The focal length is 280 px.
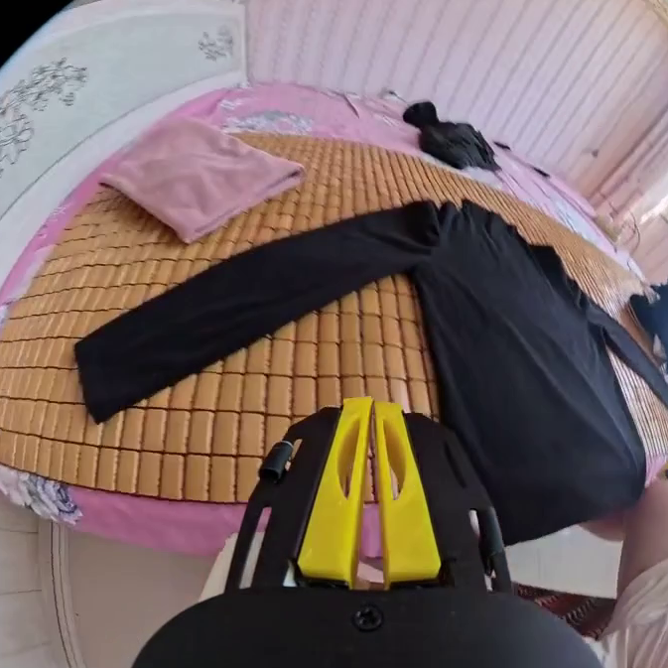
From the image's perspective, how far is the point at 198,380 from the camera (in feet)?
0.85

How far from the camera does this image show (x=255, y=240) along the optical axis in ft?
1.28

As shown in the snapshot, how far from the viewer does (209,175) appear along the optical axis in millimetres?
406

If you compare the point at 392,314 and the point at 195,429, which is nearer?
the point at 195,429

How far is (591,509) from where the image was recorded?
0.762 ft

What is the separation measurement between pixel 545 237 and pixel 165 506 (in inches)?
37.79

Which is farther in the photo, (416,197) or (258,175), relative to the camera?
(416,197)

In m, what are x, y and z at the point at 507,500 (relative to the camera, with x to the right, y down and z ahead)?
(0.187, 0.174, 0.226)

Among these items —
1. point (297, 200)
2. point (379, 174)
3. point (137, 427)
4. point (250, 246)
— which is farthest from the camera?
point (379, 174)

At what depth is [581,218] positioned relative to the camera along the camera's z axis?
0.97 meters

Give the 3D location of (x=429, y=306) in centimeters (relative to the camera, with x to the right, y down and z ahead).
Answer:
(11.9, -3.8, 34.6)

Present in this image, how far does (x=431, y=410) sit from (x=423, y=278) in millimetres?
189

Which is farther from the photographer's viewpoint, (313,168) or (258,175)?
(313,168)

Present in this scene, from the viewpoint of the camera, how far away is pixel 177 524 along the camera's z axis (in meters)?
0.19

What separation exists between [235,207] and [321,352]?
279mm

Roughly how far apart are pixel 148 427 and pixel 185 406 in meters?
0.04

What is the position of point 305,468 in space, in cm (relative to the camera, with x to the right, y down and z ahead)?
(-1.0, 4.1, 8.0)

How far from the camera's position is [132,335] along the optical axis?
27.7 cm

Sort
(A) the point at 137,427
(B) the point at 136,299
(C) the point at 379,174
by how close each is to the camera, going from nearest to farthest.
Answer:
(A) the point at 137,427 < (B) the point at 136,299 < (C) the point at 379,174

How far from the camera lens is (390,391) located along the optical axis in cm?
27.3

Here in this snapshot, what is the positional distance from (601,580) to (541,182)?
191.8cm

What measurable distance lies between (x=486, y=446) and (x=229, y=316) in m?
0.31

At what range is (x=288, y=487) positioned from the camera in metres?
0.07
